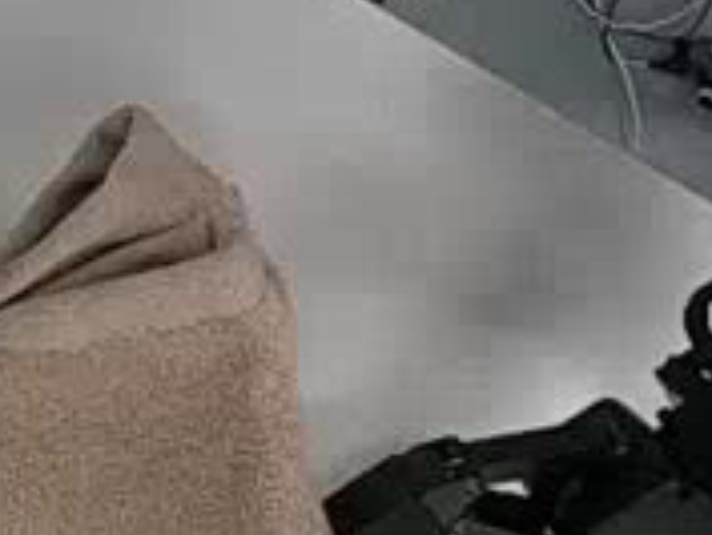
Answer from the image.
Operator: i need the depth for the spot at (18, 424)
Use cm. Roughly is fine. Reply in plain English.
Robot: Estimated at 24 centimeters.
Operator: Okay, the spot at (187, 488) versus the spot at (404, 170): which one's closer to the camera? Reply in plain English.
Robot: The spot at (187, 488) is closer.
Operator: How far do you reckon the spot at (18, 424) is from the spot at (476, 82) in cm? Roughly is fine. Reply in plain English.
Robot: ~20 centimeters
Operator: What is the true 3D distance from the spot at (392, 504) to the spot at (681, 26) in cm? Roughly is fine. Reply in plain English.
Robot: Around 136 centimeters.
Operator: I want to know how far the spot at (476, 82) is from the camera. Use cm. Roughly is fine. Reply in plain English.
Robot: It's roughly 34 centimeters from the lens.
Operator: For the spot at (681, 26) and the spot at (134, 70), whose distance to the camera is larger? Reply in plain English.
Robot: The spot at (681, 26), it's more distant.
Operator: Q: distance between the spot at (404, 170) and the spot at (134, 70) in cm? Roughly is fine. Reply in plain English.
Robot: Roughly 11 centimeters.
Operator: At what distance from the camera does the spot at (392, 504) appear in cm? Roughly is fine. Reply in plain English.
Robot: Its depth is about 28 centimeters.
